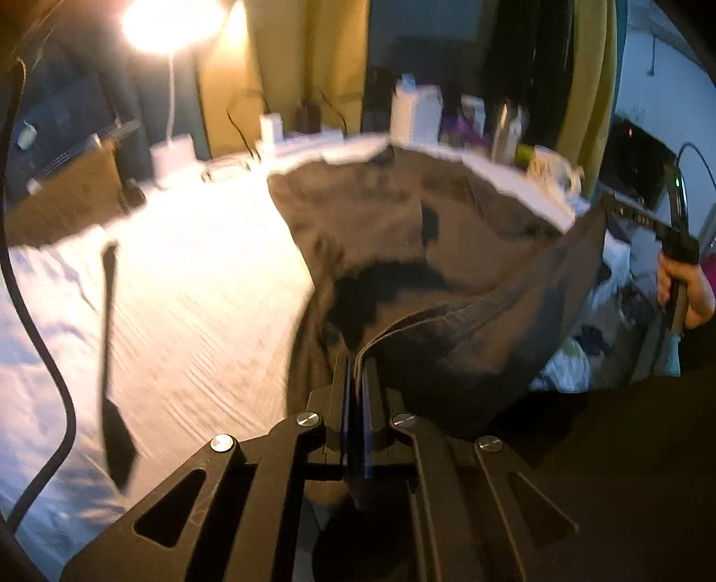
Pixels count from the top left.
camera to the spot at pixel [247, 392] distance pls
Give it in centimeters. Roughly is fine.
About 18 cm.

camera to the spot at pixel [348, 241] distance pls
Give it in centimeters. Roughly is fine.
About 29 cm.

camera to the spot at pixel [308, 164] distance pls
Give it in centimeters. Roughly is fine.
About 43 cm.

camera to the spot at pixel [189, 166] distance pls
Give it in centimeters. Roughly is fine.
About 43 cm.

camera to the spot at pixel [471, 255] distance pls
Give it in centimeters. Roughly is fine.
About 30 cm.

